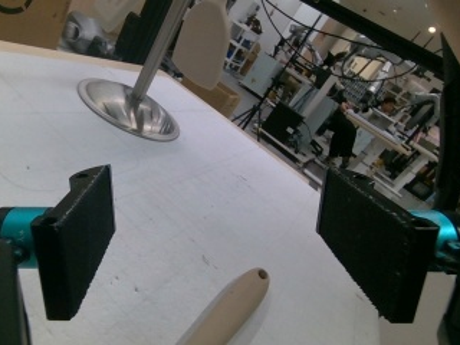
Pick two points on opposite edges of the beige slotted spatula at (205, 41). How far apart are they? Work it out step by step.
True size ≈ 6.3 cm
Edge pixels: (179, 34), (228, 47)
Apparent size = √((228 − 179)² + (47 − 34)²) = 51 px
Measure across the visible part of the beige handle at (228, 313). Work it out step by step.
True size ≈ 2.2 cm
Edge pixels: (214, 301), (241, 324)
Apparent size = √((241 − 214)² + (324 − 301)²) = 35 px
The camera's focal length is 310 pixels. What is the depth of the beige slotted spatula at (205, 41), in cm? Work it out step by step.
Depth = focal length × true size ÷ apparent size = 310 × 6.3 ÷ 51 = 38.3 cm
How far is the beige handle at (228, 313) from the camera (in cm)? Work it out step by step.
Depth = focal length × true size ÷ apparent size = 310 × 2.2 ÷ 35 = 19.5 cm
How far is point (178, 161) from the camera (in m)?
0.375
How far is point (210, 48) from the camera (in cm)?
36.6
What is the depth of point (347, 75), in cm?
310.1
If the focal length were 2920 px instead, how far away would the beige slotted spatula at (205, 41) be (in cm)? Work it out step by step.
Depth = focal length × true size ÷ apparent size = 2920 × 6.3 ÷ 51 = 360.7 cm
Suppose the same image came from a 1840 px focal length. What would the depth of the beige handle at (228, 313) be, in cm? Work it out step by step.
Depth = focal length × true size ÷ apparent size = 1840 × 2.2 ÷ 35 = 115.7 cm
